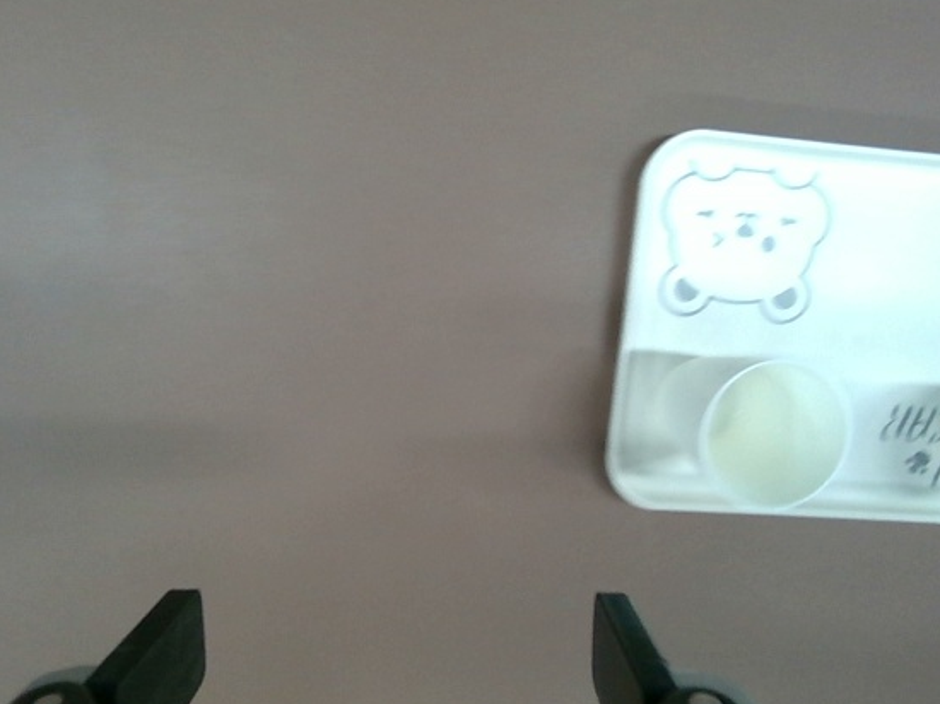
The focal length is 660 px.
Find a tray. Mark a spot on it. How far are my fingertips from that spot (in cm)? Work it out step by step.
Where the fingertips would meet: pixel (398, 628), depth: about 16.4 cm
Tray: pixel (898, 252), depth: about 39.5 cm
Forward = object depth - fingertip depth = 39.5 - 16.4 = 23.1 cm
Right of the fingertips: about 28.6 cm
Down from the fingertips: about -13.8 cm
Total distance = sqrt(forward^2 + right^2 + down^2) = sqrt(23.1^2 + 28.6^2 + (-13.8)^2) = 39.3 cm
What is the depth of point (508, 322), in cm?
38.9
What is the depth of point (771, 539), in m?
0.423
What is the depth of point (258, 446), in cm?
39.0
